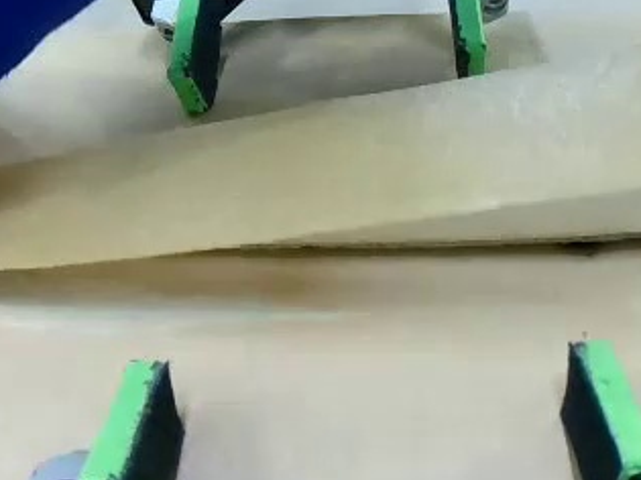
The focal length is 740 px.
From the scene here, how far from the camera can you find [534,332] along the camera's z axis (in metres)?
0.152

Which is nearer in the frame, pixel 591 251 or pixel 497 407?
pixel 497 407

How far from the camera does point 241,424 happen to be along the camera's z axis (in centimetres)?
14.4

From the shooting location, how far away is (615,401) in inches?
4.43

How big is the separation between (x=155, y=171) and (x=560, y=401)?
13.8 cm

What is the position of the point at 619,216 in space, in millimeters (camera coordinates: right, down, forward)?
(83, -5, 194)

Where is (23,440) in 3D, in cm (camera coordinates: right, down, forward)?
(-6.3, 4.4, 14.5)

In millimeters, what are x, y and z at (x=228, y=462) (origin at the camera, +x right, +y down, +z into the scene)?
(-18, 43, 138)

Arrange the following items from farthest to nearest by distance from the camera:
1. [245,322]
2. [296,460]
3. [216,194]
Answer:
[216,194], [245,322], [296,460]

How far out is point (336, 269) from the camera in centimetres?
19.8

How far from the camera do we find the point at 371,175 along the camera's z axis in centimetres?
20.9

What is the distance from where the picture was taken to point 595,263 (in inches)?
7.41

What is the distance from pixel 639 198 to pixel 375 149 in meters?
0.079

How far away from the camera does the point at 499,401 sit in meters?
0.141

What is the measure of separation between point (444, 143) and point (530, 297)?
0.063m

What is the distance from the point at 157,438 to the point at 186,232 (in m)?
0.084

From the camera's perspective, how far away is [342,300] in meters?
0.185

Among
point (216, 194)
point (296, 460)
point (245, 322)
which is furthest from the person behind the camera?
point (216, 194)

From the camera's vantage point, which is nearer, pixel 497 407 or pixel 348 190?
pixel 497 407

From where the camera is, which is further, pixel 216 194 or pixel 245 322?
pixel 216 194

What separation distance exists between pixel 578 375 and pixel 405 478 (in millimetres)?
37

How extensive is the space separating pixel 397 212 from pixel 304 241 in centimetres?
2.6

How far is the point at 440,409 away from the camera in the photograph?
0.463ft
